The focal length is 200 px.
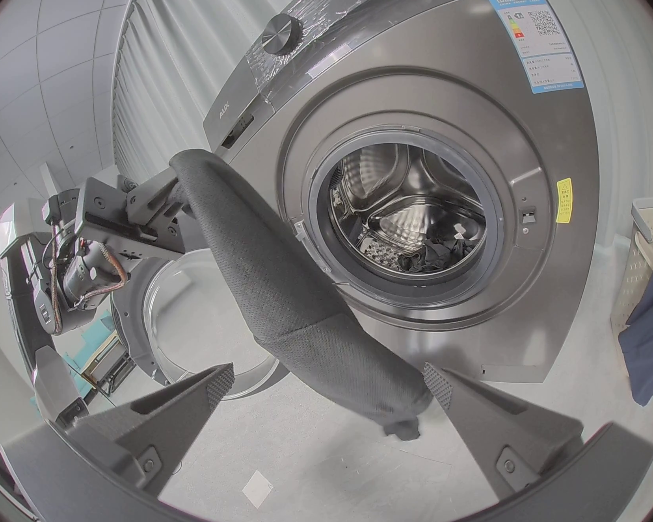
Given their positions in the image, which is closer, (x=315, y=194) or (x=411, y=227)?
(x=315, y=194)

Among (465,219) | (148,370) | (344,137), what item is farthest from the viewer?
(465,219)

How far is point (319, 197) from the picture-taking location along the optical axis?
0.349 m

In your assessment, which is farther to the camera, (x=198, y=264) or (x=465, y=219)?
(x=465, y=219)

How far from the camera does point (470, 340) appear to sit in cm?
35.1

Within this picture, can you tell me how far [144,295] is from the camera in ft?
0.985

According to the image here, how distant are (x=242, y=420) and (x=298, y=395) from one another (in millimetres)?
264

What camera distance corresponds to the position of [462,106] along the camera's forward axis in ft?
0.526

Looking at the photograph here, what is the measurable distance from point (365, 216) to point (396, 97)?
18.87 inches

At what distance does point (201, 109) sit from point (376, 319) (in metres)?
1.425

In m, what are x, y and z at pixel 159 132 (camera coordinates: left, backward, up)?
(1.451, -1.285, 1.124)

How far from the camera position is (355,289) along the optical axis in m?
0.457

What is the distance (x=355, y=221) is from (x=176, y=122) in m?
1.556

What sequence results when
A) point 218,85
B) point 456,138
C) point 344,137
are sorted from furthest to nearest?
point 218,85, point 344,137, point 456,138

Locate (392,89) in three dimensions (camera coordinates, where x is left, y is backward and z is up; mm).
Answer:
(-76, -187, 197)

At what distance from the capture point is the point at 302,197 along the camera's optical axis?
36.9 centimetres

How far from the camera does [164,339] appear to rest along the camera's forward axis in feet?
1.074

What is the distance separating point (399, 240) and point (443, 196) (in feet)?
0.705

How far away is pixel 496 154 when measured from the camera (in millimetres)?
171

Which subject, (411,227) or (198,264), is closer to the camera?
(198,264)

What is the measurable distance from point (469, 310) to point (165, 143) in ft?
7.331

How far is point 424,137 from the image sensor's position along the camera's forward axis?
0.200 metres

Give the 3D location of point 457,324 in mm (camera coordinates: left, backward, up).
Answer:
(-255, -349, -124)
